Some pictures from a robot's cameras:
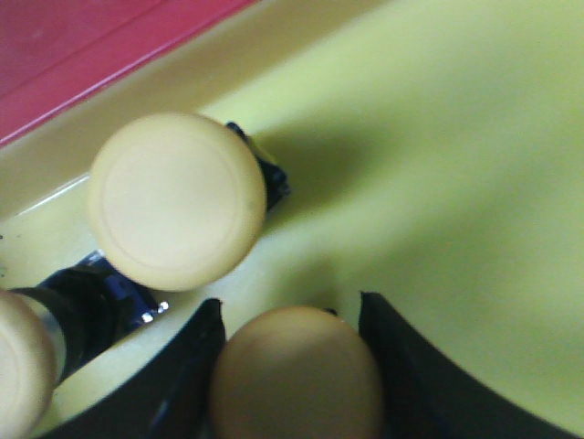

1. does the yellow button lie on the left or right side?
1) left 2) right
1)
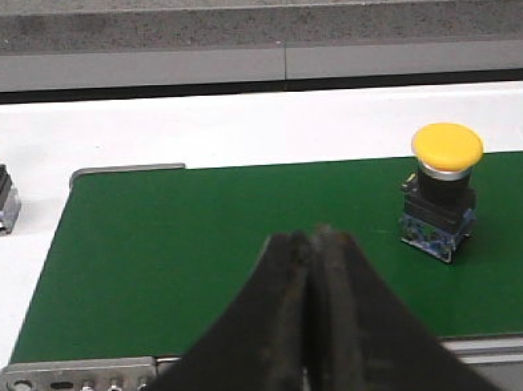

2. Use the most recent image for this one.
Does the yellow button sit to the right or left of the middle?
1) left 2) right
2)
